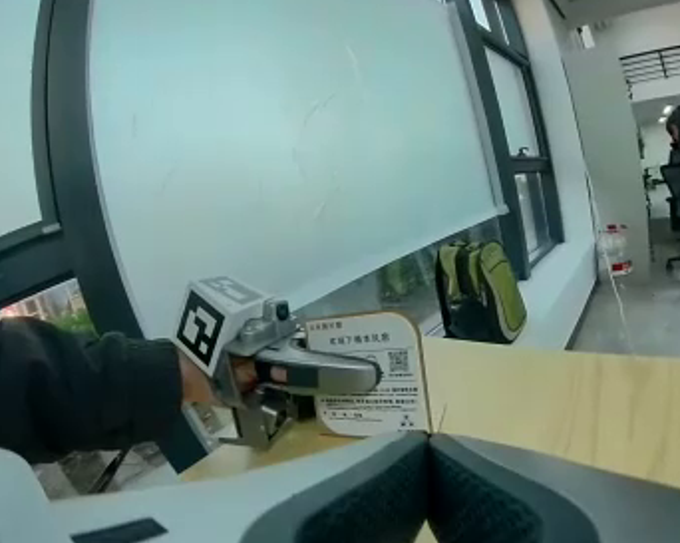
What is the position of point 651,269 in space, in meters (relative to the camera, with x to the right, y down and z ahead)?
(2.398, -0.053, 1.540)

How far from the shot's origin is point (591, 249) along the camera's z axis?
164.9 cm

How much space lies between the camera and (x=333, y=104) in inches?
35.31

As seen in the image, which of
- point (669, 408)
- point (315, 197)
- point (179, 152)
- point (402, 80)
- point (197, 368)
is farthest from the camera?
point (402, 80)

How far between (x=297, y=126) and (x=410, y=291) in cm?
73.2

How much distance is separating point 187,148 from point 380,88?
702 mm

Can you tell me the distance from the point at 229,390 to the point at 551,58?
8.825 ft

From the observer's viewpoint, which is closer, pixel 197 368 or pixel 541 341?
pixel 197 368

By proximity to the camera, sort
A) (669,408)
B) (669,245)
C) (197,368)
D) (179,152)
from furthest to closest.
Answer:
(669,245), (179,152), (197,368), (669,408)

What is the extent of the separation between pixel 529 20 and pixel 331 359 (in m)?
2.82

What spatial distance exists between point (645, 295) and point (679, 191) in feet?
3.44

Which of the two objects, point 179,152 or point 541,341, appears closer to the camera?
point 179,152

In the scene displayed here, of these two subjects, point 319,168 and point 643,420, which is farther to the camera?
point 319,168

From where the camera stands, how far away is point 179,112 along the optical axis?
25.86 inches

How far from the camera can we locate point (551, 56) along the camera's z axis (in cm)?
159.7

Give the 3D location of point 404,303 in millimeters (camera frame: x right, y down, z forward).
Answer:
(254, 128, 1182)

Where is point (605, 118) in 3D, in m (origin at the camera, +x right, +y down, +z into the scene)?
(1.751, -1.141, 1.432)

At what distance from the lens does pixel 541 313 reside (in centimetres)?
102.1

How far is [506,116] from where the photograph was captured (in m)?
1.58

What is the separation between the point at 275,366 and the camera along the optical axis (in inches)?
10.07

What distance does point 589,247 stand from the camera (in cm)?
161.8

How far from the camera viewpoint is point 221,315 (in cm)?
25.8

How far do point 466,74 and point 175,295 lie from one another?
1.64m
